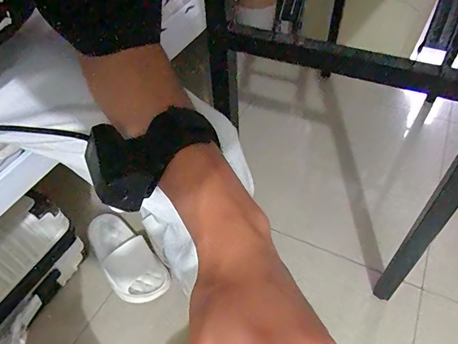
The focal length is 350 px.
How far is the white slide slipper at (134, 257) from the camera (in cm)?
80.2
